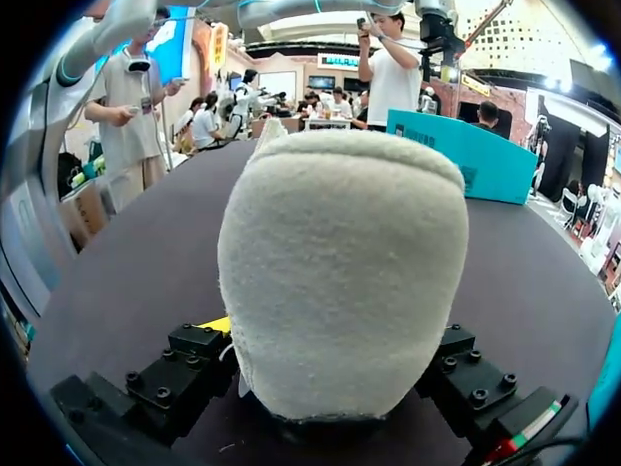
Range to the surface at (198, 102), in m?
Approx. 2.429 m
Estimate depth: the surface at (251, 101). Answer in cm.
Approx. 244.2 cm
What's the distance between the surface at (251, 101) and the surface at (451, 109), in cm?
Approx. 543.5 cm
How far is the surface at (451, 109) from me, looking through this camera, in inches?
Approx. 167.4 in
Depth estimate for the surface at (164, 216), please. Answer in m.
Approx. 0.267 m
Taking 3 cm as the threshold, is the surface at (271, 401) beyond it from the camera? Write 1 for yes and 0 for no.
1
